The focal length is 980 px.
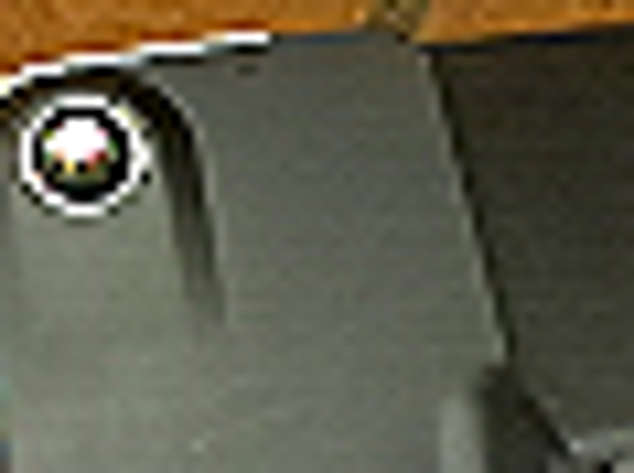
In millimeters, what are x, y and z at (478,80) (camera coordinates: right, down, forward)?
(90, -86, 534)

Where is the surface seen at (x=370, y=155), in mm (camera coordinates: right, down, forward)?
(27, -38, 468)

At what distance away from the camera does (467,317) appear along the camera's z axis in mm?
439

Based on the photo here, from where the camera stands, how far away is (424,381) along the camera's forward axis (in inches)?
16.83

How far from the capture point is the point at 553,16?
823 millimetres

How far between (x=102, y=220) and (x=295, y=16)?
402 mm

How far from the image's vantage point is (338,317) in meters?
0.438

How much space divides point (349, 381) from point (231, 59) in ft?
0.552

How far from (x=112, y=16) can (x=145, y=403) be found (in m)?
0.438

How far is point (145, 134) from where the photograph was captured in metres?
0.458

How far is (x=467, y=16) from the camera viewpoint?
2.696 ft

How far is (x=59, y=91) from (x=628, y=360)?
0.298 meters

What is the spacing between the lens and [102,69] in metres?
0.470

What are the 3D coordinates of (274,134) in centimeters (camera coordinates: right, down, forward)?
(-1.9, -4.8, 46.8)

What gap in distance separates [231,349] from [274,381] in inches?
0.93

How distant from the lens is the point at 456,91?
0.529 metres

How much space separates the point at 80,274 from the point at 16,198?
44mm

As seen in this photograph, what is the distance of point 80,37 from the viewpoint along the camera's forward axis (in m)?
0.799
